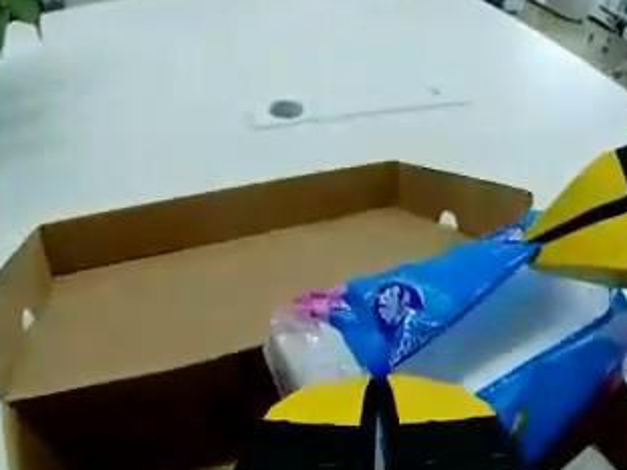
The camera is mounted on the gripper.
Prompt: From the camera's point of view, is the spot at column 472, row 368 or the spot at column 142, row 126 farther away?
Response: The farther one is the spot at column 142, row 126.

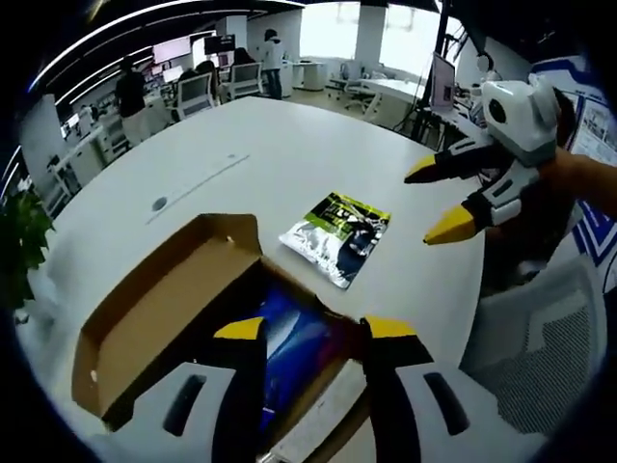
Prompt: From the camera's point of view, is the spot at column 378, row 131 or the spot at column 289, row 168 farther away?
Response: The farther one is the spot at column 378, row 131.

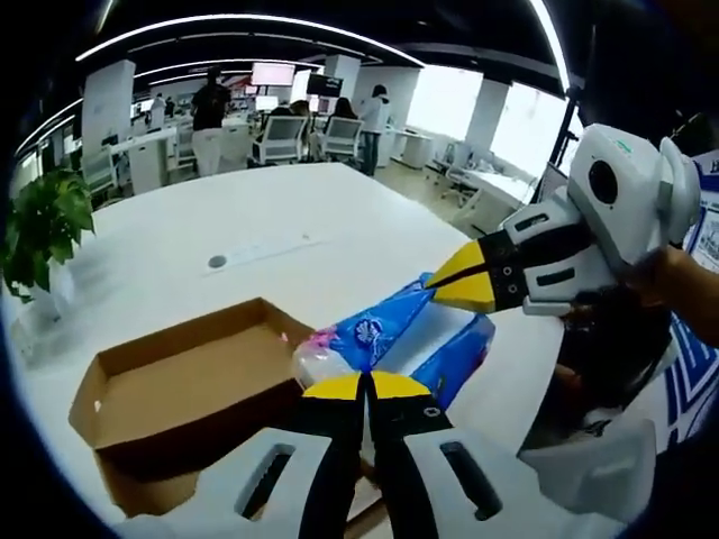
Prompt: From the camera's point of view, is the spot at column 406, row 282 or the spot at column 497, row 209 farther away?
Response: The farther one is the spot at column 497, row 209.

